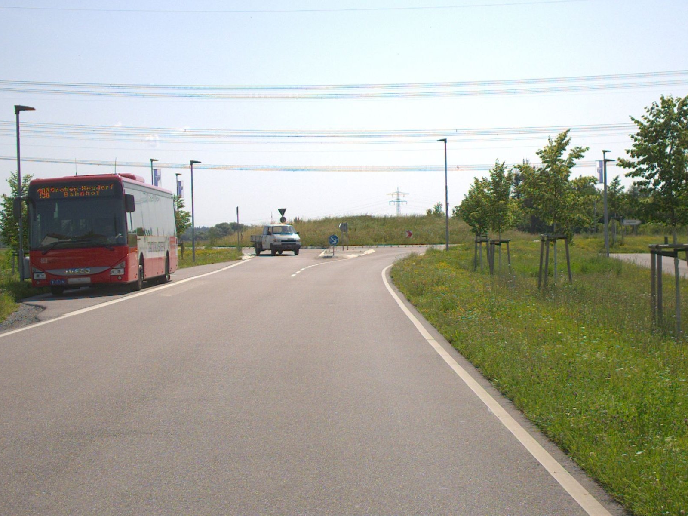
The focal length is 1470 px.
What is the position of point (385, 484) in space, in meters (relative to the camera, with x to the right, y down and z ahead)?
(0.25, 1.36, 8.87)

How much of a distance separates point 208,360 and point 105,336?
13.3ft

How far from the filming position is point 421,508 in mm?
8155

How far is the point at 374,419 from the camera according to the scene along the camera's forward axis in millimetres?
11953

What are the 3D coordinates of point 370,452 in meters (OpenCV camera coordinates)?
(0.18, 1.33, 10.16)

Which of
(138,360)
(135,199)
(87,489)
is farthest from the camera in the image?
(135,199)

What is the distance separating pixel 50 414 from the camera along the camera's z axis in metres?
12.2

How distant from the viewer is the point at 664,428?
9.14m

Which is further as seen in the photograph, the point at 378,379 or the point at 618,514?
the point at 378,379

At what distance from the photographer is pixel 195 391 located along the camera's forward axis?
558 inches

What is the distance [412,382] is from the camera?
1495 centimetres

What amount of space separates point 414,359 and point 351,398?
429cm

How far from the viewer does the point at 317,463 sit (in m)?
9.66

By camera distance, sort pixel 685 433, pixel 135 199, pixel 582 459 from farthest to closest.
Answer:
pixel 135 199 → pixel 582 459 → pixel 685 433

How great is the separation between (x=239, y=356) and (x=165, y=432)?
670cm

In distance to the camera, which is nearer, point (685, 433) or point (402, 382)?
point (685, 433)

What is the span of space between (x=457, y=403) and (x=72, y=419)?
345 centimetres

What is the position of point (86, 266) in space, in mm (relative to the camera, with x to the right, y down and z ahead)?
(-6440, 218, 36852)

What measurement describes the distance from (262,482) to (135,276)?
28.5 metres

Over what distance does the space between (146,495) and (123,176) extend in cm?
2924

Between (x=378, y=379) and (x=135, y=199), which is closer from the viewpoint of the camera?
(x=378, y=379)

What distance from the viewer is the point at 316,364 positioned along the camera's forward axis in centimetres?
1681

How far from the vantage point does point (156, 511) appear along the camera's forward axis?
8.07 m
